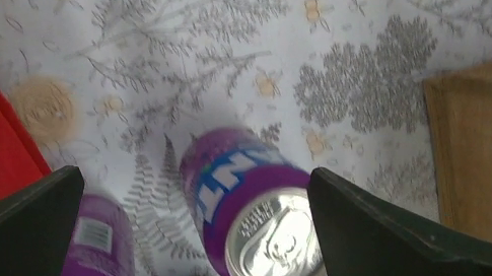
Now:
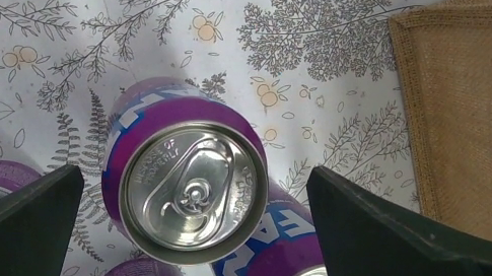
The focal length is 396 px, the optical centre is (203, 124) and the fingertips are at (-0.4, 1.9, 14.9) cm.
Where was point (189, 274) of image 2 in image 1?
out of view
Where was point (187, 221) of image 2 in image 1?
[274, 267]
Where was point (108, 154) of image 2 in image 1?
[198, 202]
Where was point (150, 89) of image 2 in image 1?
[232, 147]
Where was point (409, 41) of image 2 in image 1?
[441, 101]
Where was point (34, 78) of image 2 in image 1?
[119, 124]
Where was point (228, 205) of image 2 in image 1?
[308, 255]
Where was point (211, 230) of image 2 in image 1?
[293, 275]
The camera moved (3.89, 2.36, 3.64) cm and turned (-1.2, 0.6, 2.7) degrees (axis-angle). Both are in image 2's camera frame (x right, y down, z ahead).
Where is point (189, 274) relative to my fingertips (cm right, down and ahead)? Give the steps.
Same point in image 1: out of view, so can't triangulate
Depth by eye ≈ 27.2 cm
Right of the camera = (x − centre x) × depth ÷ focal length = (189 − 203) × 27.2 ÷ 396 = -1.0 cm
Down from the camera = (y − centre y) × depth ÷ focal length = (274 − 124) × 27.2 ÷ 396 = 10.3 cm
Offset = (right, down, depth) − fingertips = (-1.0, 10.3, 27.2) − (-0.4, 1.9, 14.9) = (-0.6, 8.4, 12.3) cm
Is that point where the fingertips would close? no
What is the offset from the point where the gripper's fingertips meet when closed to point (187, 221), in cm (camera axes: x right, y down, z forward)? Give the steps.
Same point in image 1: (274, 267)
Lens distortion: small
With the camera's turn undone = (274, 267) rotated by (1.2, -0.6, -2.7) degrees = (276, 254)
Parallax in x = 276 − 187 = 89 px
Pixels from centre = 276 − 203 = 73 px
Depth = (focal length × move right − pixels from centre × move ahead) ÷ parallax = (396 × 3.89 − 73 × 3.64) ÷ 89 = (1540.44 − 265.72) ÷ 89 = 1274.72 ÷ 89 = 14.3 cm
Right of the camera = (x − centre x) × depth ÷ focal length = (187 − 203) × 14.3 ÷ 396 = -0.6 cm
Down from the camera = (y − centre y) × depth ÷ focal length = (221 − 124) × 14.3 ÷ 396 = 3.5 cm
Offset = (right, down, depth) − fingertips = (-0.6, 3.5, 14.3) − (-0.4, 1.9, 14.9) = (-0.2, 1.6, -0.6) cm
Is that point where the fingertips would close? yes
